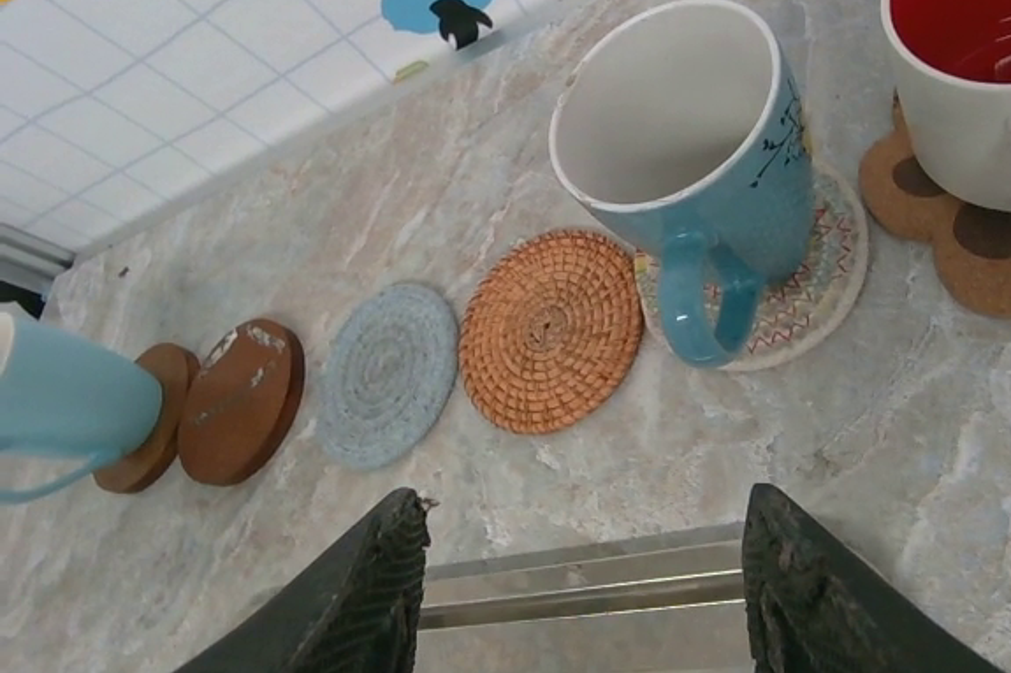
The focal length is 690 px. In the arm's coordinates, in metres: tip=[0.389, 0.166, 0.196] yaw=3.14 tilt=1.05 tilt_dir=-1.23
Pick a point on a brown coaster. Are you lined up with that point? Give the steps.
Brown coaster: at (552, 325)
Spot straight below the gripper: (857, 601)
Gap right in the image ~ -0.119 m
Gap up in the image ~ 0.129 m
Image right, in the arm's axes = (cos(yaw), sin(yaw)) = (cos(3.14), sin(3.14)) = (-1.000, 0.002)
Image up, in the arm's axes = (-sin(yaw), cos(yaw)) = (-0.002, -1.000)
Move = gap right * image right + gap up * image up = -0.119 * (-1.000, 0.002) + 0.129 * (-0.002, -1.000) = (0.119, -0.129) m
Target = tip + move = (0.389, 0.166) + (0.119, -0.129) = (0.508, 0.037) m
Distance to move = sqrt(0.119**2 + (-0.129)**2) = 0.176 m
Lined up (within 0.02 m)? 0.176 >= 0.02, so no
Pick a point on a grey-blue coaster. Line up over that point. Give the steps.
Grey-blue coaster: at (392, 361)
Spot straight below the gripper: (857, 601)
Gap right in the image ~ -0.224 m
Gap up in the image ~ 0.131 m
Image right, in the arm's axes = (cos(yaw), sin(yaw)) = (cos(3.14), sin(3.14)) = (-1.000, 0.002)
Image up, in the arm's axes = (-sin(yaw), cos(yaw)) = (-0.002, -1.000)
Move = gap right * image right + gap up * image up = -0.224 * (-1.000, 0.002) + 0.131 * (-0.002, -1.000) = (0.224, -0.131) m
Target = tip + move = (0.389, 0.166) + (0.224, -0.131) = (0.613, 0.035) m
Distance to move = sqrt(0.224**2 + (-0.131)**2) = 0.259 m
Lined up already (within 0.02 m)? 0.259 >= 0.02, so no
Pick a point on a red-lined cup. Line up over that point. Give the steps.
Red-lined cup: at (1003, 9)
Spot straight below the gripper: (857, 601)
Gap right in the image ~ 0.099 m
Gap up in the image ~ 0.197 m
Image right, in the arm's axes = (cos(yaw), sin(yaw)) = (cos(3.14), sin(3.14)) = (-1.000, 0.002)
Image up, in the arm's axes = (-sin(yaw), cos(yaw)) = (-0.002, -1.000)
Move = gap right * image right + gap up * image up = 0.099 * (-1.000, 0.002) + 0.197 * (-0.002, -1.000) = (-0.099, -0.197) m
Target = tip + move = (0.389, 0.166) + (-0.099, -0.197) = (0.290, -0.031) m
Distance to move = sqrt((-0.099)**2 + (-0.197)**2) = 0.220 m
Lined up already (within 0.02 m)? 0.220 >= 0.02, so no
